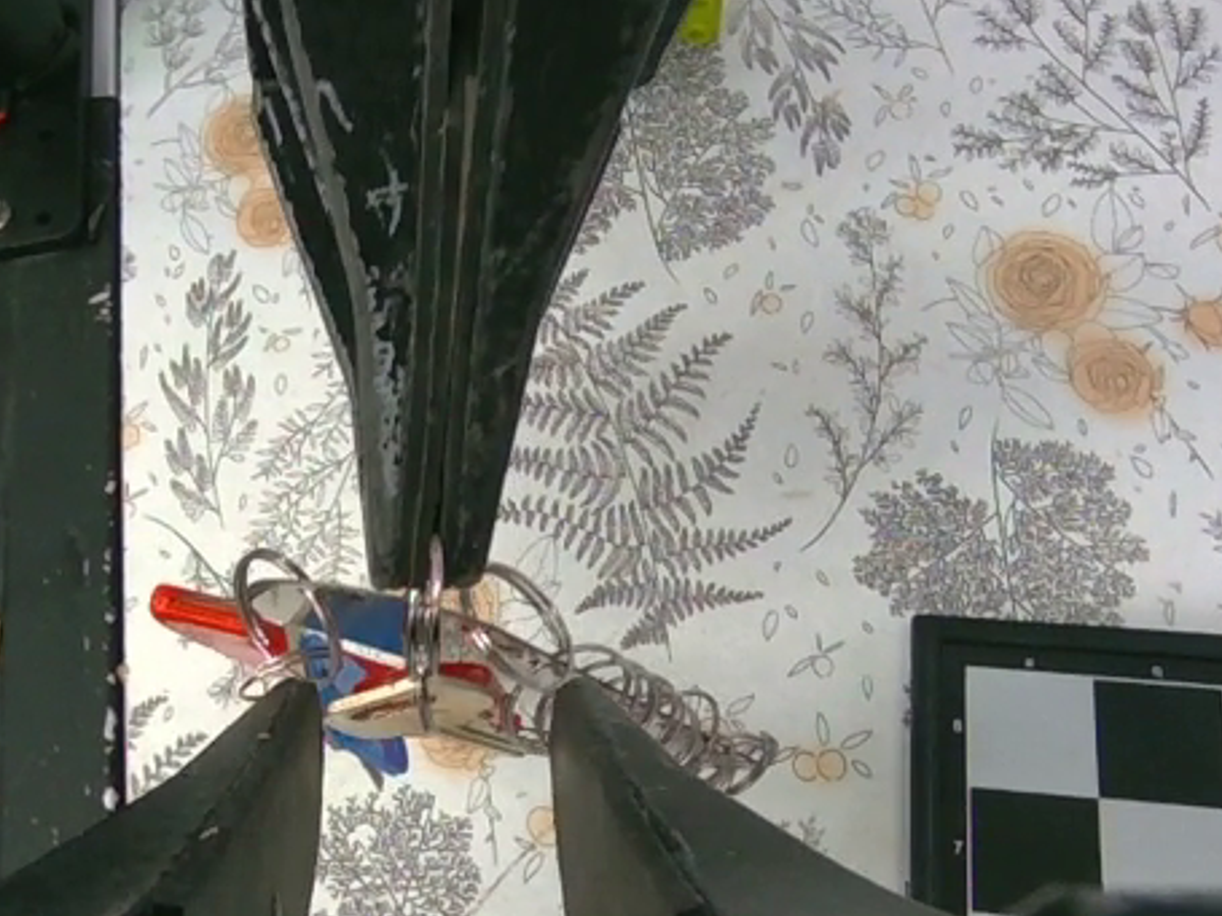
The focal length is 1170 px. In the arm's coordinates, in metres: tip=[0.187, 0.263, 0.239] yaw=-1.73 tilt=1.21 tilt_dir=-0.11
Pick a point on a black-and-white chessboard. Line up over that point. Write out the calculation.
Black-and-white chessboard: pixel (1137, 761)
Going straight down, the gripper lands at: (545, 857)
Gap right in the picture ≈ 0.172 m
Gap up in the picture ≈ 0.022 m
Picture right, in the arm's axes = (cos(yaw), sin(yaw)) = (cos(-1.73), sin(-1.73)) = (-0.159, -0.987)
Picture up, in the arm's axes = (-sin(yaw), cos(yaw)) = (0.987, -0.159)
Move = gap right * picture right + gap up * picture up = 0.172 * (-0.159, -0.987) + 0.022 * (0.987, -0.159) = (-0.006, -0.173) m
Goal = tip + move = (0.187, 0.263) + (-0.006, -0.173) = (0.181, 0.090) m
Distance to move = sqrt((-0.006)^2 + (-0.173)^2) = 0.173 m
Lined up before the move (within 0.02 m)? 0.173 >= 0.02, so no
